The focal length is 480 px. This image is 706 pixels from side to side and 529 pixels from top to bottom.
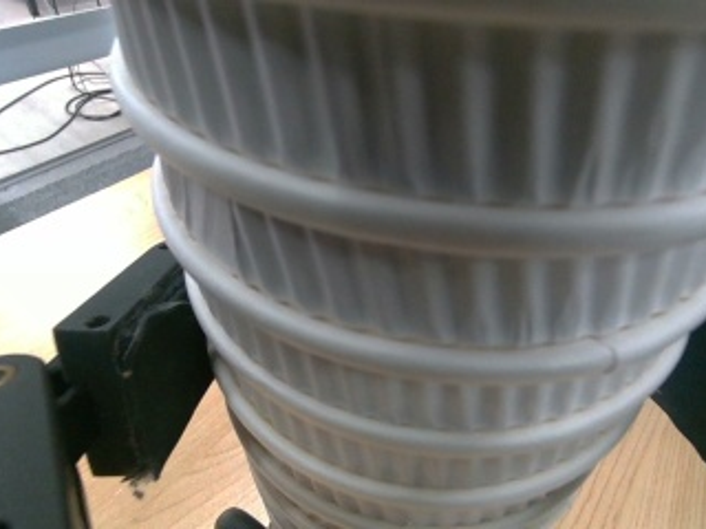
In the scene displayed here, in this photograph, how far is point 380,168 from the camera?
3.8cm

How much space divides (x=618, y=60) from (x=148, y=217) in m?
0.414

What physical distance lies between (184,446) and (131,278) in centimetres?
20.4

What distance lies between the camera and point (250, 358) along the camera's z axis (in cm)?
6.2

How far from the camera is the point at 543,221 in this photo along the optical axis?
3.7cm

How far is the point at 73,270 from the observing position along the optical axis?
35.7 centimetres

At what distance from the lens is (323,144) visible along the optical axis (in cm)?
3.9

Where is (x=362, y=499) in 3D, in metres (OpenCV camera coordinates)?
(0.002, 0.034, 0.069)

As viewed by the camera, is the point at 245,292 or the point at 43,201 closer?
the point at 245,292

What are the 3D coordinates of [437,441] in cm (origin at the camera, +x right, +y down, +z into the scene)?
(1.0, 2.0, 5.4)

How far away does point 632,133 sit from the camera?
3.4 centimetres

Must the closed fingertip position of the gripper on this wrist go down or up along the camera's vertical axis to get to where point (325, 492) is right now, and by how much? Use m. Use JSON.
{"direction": "down", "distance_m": 0.029}

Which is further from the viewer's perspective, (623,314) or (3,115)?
(3,115)

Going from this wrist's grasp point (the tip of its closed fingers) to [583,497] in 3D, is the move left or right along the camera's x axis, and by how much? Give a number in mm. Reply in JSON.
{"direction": "right", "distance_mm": 97}

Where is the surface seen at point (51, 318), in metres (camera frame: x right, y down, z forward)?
(-0.195, 0.035, 0.322)

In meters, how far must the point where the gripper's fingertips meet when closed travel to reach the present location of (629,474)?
0.205

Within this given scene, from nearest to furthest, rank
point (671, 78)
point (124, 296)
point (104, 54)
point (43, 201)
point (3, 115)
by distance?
point (671, 78) → point (124, 296) → point (43, 201) → point (104, 54) → point (3, 115)

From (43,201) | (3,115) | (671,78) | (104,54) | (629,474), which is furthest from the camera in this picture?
(3,115)

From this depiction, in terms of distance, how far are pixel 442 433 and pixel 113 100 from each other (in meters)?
2.284

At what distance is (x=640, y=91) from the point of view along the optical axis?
0.106 ft

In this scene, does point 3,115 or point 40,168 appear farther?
point 3,115

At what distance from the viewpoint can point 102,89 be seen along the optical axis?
207.8 cm

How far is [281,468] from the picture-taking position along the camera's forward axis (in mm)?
77

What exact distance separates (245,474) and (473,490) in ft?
0.675

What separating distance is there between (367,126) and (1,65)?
1882 millimetres

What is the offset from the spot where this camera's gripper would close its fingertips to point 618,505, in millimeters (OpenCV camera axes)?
(113, 113, 114)

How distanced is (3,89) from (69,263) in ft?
7.315
